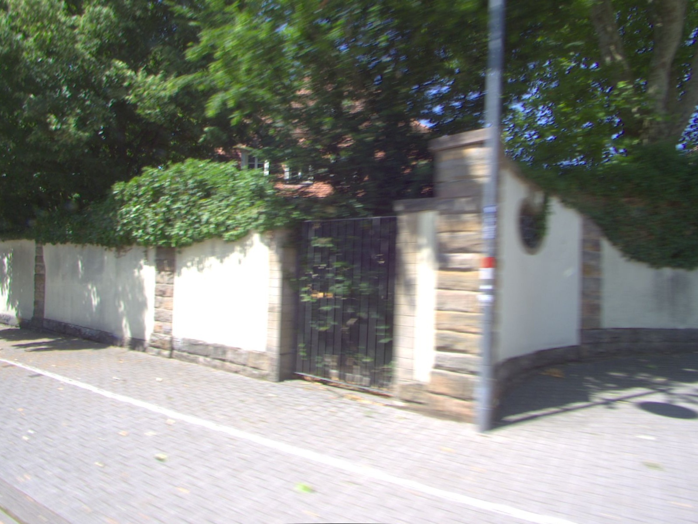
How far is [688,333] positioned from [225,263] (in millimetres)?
8333

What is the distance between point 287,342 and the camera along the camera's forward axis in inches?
236

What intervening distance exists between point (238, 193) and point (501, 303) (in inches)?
158

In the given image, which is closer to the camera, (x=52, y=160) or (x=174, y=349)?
(x=174, y=349)

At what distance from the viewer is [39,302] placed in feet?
34.1

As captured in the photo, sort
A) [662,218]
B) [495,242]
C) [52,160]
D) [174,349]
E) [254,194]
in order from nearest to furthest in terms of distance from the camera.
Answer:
[495,242], [254,194], [174,349], [662,218], [52,160]

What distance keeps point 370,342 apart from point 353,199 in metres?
2.02

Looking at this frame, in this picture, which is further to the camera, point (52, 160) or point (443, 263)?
point (52, 160)

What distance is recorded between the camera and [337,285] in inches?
224

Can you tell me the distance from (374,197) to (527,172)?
2.03 metres

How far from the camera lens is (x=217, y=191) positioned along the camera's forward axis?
259 inches

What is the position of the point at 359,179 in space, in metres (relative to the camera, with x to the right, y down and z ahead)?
(0.16, -1.22, 6.67)

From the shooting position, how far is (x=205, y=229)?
6546mm

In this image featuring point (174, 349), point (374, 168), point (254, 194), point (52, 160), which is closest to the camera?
point (374, 168)

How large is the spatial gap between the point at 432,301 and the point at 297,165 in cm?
257

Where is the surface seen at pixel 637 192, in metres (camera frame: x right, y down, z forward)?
(5.11, -1.18, 7.79)

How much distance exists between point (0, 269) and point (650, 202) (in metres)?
16.0

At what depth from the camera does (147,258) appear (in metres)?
7.77

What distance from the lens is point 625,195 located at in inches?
308

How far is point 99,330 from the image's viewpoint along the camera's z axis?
867 centimetres

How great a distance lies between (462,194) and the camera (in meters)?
4.44

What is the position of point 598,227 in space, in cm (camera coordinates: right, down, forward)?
(423, -57, 742)
